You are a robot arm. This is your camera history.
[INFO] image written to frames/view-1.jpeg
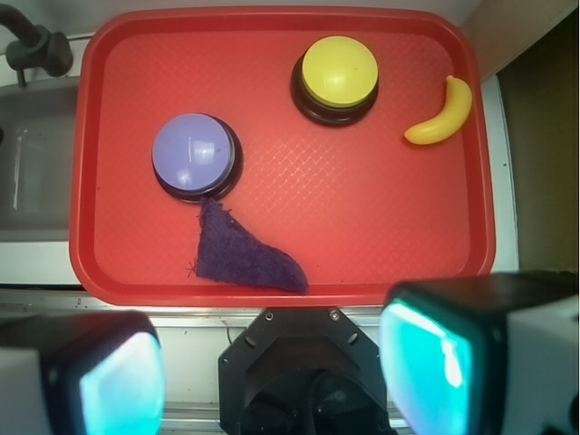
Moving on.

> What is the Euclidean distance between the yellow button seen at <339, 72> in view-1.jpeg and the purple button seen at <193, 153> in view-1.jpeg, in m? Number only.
0.148
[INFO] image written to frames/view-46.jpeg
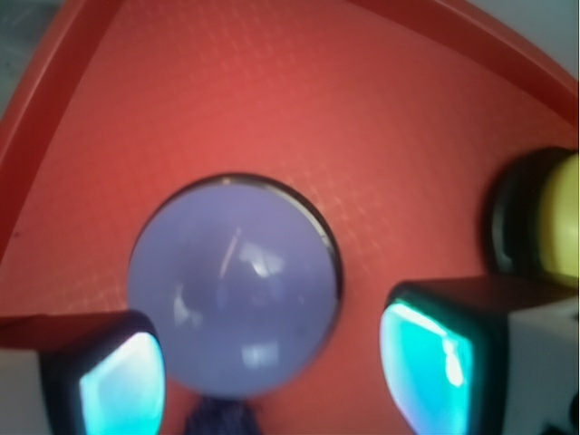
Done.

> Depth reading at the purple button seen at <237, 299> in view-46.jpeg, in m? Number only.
0.094
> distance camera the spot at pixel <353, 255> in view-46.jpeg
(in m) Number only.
0.130
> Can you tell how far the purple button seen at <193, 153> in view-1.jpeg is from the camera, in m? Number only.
0.255
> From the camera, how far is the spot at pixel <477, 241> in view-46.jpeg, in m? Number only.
0.132
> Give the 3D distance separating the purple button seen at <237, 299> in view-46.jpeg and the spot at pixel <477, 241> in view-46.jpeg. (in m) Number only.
0.111
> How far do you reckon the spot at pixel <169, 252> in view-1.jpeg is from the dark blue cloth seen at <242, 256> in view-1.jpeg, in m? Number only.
0.072
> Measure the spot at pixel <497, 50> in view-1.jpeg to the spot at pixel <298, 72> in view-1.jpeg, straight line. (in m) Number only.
0.198
